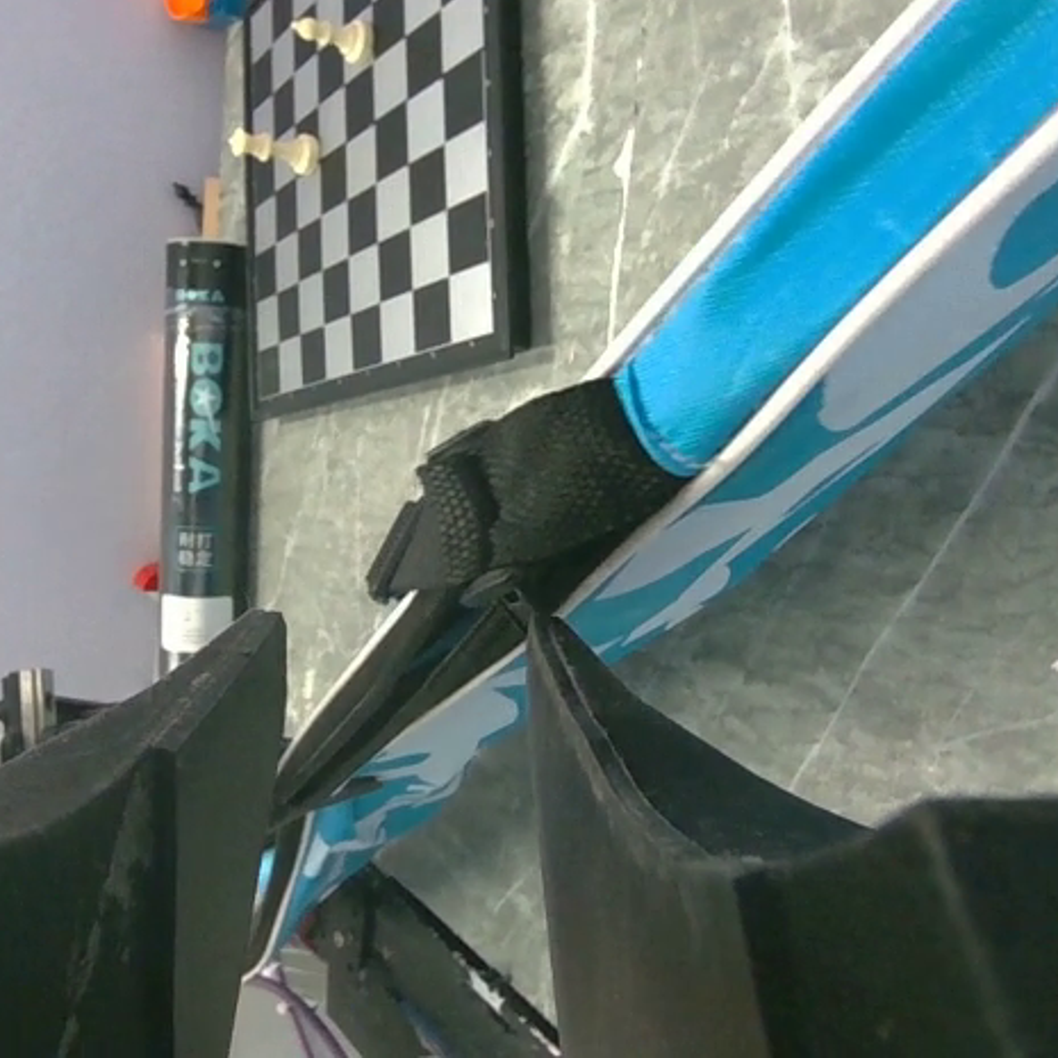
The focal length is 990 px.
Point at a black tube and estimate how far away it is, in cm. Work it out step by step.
Position in the image: (203, 422)
Edge pixels: (164, 454), (250, 456)
Size in pixels = √((250 - 164)² + (456 - 454)²) = 86 px
True size ≈ 6.6 cm
Depth = focal length × true size / size in pixels = 990 × 6.6 / 86 = 76.0 cm
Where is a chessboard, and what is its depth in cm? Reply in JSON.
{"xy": [392, 169], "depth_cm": 56.4}
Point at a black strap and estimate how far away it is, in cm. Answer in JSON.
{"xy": [517, 501], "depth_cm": 15.1}
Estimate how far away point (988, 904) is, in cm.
3.1
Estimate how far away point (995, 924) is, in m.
0.031
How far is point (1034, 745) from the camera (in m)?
0.300
